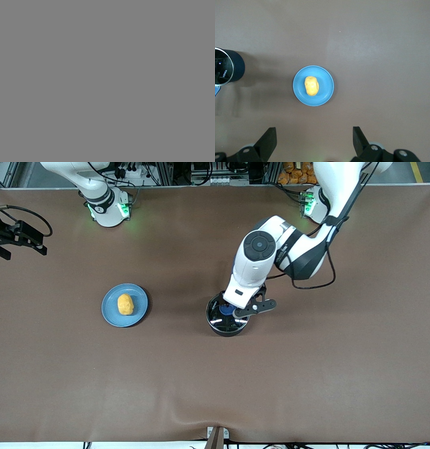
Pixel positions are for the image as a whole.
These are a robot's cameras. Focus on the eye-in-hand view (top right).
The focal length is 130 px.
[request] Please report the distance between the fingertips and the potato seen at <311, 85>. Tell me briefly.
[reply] The distance separating the potato seen at <311, 85> from the fingertips is 17.1 inches.
